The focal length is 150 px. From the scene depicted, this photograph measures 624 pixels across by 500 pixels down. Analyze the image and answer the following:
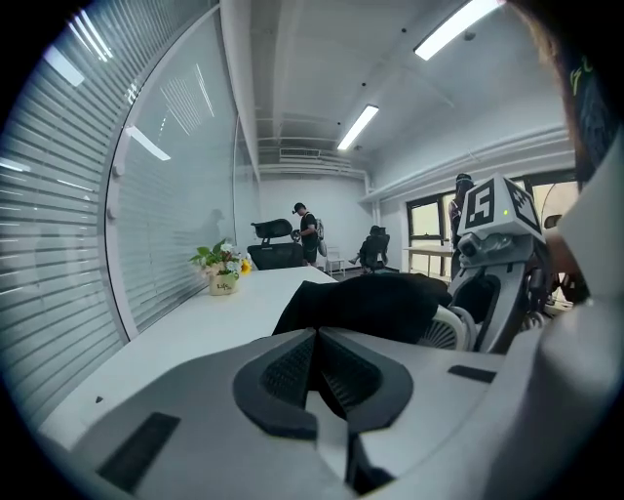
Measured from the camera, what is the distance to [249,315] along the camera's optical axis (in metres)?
0.35

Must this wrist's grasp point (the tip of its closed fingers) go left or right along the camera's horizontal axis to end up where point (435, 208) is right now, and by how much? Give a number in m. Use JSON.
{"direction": "right", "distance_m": 2.570}

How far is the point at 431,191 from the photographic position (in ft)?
7.98

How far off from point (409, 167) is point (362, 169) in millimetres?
1383

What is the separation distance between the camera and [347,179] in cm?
381.0

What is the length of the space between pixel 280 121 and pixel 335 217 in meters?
2.57

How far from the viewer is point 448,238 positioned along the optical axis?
2.32m

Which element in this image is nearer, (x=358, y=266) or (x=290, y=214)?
(x=290, y=214)

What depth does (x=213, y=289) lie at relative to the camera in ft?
1.57

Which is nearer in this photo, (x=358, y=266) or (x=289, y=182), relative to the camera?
(x=289, y=182)

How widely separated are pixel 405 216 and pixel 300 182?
275.4cm

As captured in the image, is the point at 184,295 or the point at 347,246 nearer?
the point at 184,295

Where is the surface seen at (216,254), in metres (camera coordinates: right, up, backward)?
(-0.353, -0.011, -0.478)

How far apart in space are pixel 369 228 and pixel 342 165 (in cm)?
186.7

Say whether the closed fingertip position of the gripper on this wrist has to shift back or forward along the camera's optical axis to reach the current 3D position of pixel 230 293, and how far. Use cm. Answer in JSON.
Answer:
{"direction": "forward", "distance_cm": 39.7}

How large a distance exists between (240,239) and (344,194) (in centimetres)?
327.5

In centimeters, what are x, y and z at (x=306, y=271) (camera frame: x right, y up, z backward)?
(-4.4, -12.9, -90.5)

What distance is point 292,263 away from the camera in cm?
116.3

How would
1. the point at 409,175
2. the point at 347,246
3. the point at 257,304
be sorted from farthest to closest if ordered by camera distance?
the point at 347,246 > the point at 409,175 > the point at 257,304

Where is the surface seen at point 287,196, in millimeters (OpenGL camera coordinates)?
(-668, 1371, -3512)

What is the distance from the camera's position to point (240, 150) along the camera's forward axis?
4.588ft

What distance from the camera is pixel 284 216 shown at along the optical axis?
11.573ft

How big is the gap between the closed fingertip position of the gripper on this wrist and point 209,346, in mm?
261

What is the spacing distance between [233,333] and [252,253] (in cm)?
103.3

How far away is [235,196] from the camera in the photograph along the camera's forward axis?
123.5cm

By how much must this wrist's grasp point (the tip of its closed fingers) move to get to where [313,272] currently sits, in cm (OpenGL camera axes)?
(-1.0, -7.4, -74.7)

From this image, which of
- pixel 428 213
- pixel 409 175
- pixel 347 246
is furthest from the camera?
pixel 347 246
